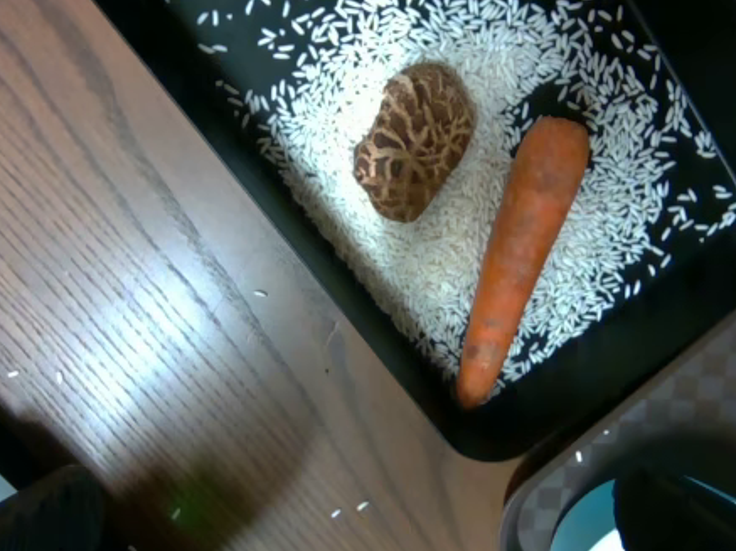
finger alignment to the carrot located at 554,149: 3 in to the right, 1 in up.
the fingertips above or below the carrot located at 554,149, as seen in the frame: Below.
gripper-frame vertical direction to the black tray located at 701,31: Up.
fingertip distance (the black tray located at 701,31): 9 in.
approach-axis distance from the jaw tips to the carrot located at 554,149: 6 in.
